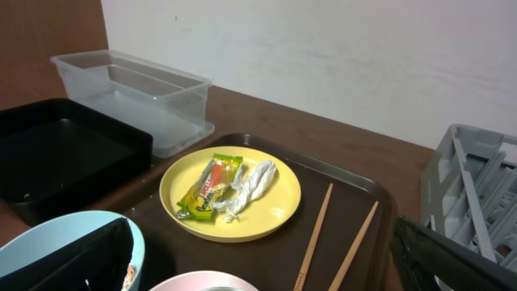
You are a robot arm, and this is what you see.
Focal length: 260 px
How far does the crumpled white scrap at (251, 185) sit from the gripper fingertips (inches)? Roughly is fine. ~10 inches
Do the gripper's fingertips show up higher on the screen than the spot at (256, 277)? yes
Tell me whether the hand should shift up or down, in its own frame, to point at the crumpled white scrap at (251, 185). down
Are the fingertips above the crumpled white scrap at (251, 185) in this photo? no
